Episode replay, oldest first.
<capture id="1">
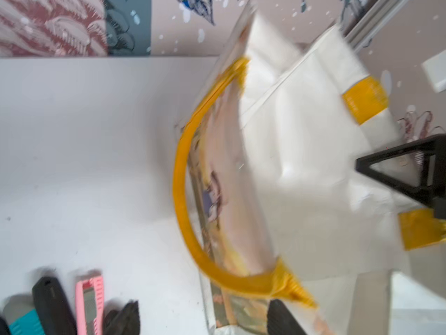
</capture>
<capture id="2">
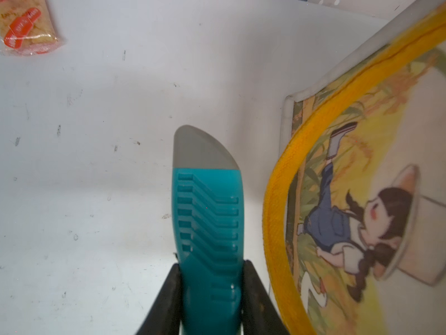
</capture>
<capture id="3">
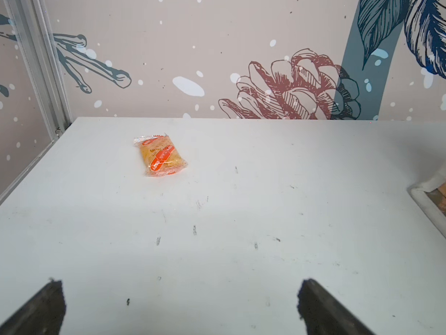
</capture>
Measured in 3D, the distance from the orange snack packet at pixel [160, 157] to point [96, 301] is 17.8 cm.
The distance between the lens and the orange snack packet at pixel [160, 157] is 32.8 cm.
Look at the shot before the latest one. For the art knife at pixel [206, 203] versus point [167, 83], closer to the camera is the art knife at pixel [206, 203].
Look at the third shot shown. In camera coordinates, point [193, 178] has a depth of 33.0 cm.
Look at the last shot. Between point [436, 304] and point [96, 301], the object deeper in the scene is point [436, 304].
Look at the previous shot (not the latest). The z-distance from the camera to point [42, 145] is 18.6 cm.
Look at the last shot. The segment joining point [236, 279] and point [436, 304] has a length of 15.7 cm.
